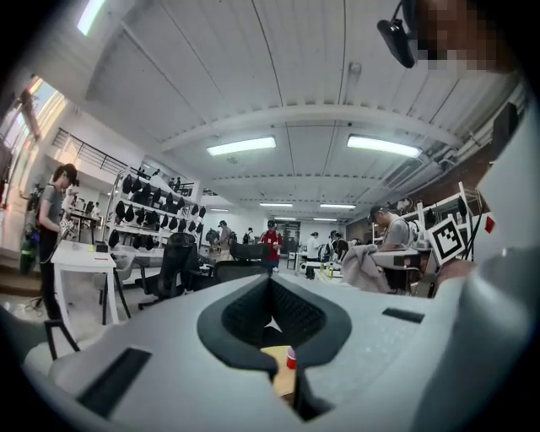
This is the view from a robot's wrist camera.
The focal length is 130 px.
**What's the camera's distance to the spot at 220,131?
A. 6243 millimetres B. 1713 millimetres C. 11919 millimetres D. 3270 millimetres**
B.

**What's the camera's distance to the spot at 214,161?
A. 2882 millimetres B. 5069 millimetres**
A.

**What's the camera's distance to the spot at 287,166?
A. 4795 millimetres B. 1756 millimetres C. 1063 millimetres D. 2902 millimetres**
D.

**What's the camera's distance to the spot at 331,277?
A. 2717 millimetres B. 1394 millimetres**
B.

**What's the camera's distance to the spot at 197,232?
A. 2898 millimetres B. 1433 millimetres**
A.

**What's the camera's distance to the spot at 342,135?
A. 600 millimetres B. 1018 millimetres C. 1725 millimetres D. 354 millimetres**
C.

